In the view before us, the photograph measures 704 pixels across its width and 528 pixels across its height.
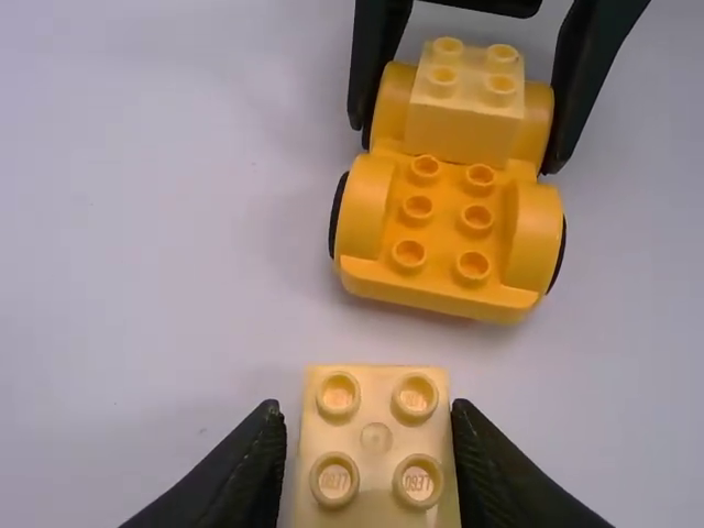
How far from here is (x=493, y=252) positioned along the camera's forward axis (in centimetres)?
11.3

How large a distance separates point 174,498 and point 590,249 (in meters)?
0.137

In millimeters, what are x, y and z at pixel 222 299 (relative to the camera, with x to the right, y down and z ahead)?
(-41, 9, 127)

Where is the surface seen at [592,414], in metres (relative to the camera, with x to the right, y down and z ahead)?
(0.061, 0.038, 0.112)

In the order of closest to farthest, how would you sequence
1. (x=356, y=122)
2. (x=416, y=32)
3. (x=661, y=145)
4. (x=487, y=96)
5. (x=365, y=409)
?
(x=365, y=409) → (x=487, y=96) → (x=356, y=122) → (x=661, y=145) → (x=416, y=32)

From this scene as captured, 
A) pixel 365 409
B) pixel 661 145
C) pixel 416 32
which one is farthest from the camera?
pixel 416 32

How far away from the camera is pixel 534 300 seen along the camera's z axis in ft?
0.350

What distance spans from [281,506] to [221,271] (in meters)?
0.068

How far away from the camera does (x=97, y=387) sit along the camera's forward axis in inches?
4.38

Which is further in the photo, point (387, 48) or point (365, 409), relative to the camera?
point (387, 48)

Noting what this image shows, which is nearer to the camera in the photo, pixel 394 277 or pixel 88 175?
pixel 394 277

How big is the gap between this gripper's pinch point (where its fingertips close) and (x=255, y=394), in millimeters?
33

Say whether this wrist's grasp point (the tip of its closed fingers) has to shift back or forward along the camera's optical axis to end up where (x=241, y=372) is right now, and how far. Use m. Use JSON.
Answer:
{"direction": "forward", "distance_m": 0.020}

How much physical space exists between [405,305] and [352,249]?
27 millimetres

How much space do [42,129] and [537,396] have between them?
199 mm

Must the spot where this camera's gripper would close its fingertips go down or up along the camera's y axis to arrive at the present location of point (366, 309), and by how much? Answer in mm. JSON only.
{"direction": "up", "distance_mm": 22}

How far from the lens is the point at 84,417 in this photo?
0.351 feet

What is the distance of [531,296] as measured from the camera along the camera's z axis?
0.107m

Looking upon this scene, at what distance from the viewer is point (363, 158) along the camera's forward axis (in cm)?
11.8

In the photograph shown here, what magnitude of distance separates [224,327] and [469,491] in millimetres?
77

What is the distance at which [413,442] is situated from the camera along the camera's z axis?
8.9 centimetres

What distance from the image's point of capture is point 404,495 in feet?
0.266

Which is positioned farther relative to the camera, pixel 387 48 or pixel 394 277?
pixel 387 48

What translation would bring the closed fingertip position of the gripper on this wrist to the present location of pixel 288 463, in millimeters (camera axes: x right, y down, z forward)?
(-18, 13, 8)

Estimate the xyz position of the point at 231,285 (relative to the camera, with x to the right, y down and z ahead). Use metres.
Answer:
(-0.039, 0.005, 0.129)

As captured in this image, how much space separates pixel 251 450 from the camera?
69 mm

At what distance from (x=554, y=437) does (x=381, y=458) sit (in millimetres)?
50
